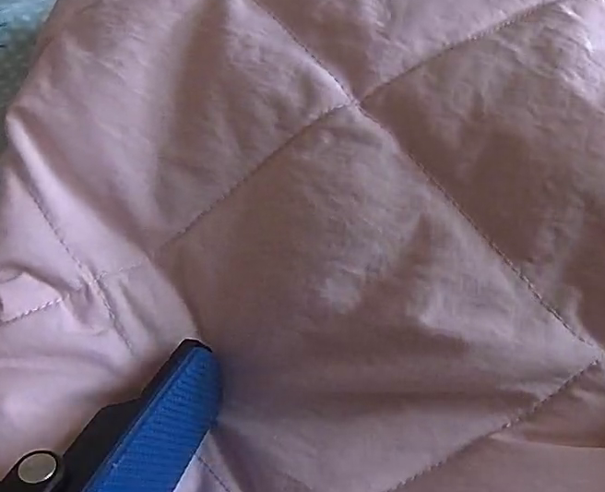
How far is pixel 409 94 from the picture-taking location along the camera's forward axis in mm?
114

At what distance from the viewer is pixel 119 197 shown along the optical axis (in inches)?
4.80

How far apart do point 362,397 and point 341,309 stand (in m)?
0.02

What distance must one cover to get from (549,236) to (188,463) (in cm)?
8.0

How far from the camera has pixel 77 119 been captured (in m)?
0.12

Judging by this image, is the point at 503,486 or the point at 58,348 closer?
the point at 503,486

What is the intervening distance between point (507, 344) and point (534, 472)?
0.94 inches

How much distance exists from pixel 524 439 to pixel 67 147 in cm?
11.4

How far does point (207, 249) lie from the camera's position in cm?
11.7

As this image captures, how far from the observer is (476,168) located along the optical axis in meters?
0.11

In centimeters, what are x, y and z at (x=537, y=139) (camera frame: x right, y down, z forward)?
(4.6, -2.1, 10.3)

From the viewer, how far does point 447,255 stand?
10.2 centimetres

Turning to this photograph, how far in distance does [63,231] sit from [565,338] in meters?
0.11

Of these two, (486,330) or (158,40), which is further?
(158,40)

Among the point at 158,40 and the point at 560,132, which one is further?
the point at 158,40

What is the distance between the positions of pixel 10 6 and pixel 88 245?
0.574ft

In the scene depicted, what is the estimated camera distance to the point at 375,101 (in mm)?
116

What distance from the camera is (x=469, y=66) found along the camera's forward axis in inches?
4.45

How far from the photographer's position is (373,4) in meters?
0.12

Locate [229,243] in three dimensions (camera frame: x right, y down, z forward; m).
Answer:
(-0.015, 0.000, 0.115)

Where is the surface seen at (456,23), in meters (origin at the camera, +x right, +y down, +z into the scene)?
(0.033, -0.050, 0.118)
